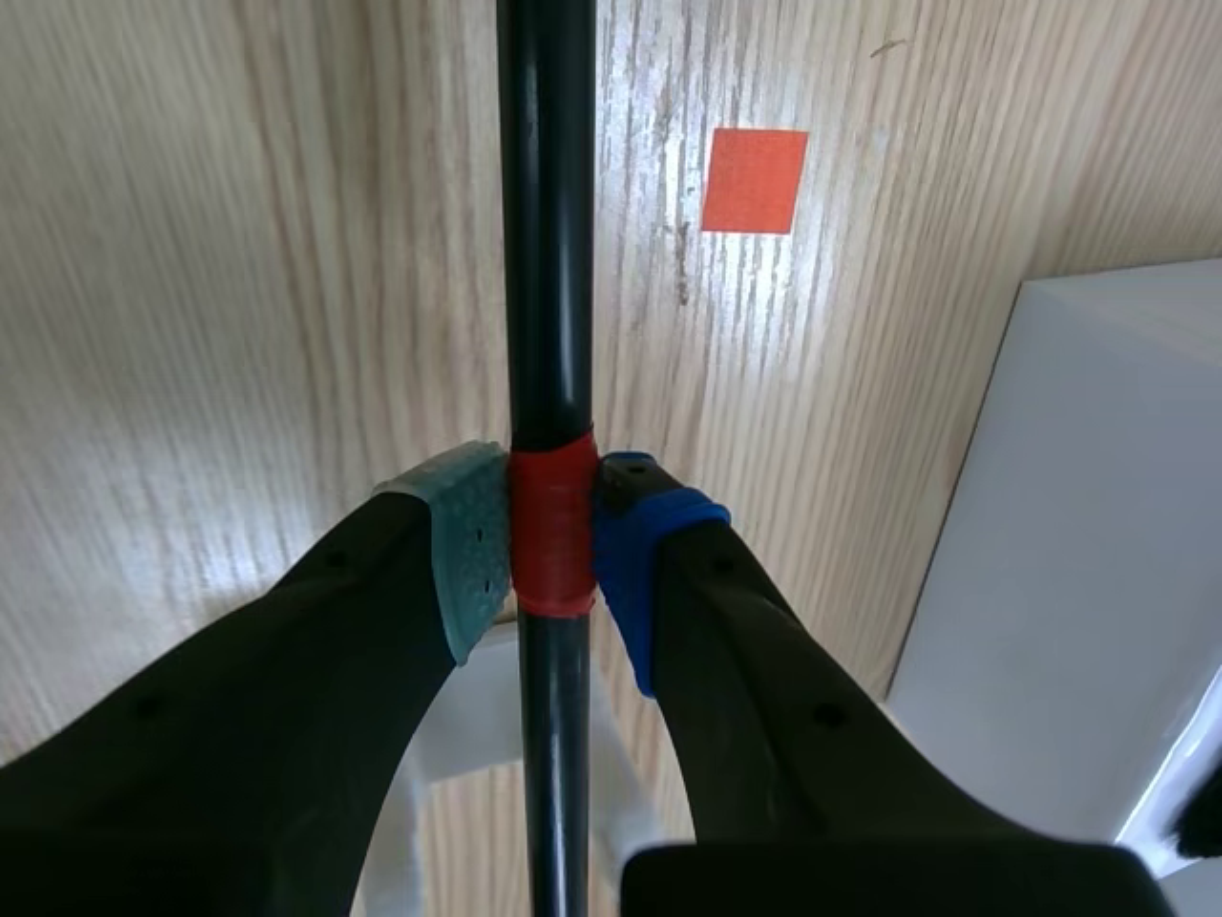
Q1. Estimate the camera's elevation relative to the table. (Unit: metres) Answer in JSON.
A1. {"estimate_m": 0.127}

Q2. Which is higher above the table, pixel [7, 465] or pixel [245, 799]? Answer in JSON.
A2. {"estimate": "pixel [245, 799]"}

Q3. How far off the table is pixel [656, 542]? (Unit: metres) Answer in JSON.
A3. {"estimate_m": 0.066}

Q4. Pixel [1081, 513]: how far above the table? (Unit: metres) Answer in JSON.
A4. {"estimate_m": 0.038}

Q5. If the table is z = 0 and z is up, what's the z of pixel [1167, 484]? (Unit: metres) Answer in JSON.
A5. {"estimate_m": 0.052}

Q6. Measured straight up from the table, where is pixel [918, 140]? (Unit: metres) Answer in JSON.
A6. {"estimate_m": 0.000}

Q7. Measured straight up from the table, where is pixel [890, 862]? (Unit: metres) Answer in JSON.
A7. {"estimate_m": 0.111}

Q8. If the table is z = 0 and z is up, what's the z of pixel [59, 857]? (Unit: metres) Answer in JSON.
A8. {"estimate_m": 0.094}

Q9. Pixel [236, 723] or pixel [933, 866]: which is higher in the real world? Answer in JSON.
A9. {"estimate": "pixel [933, 866]"}

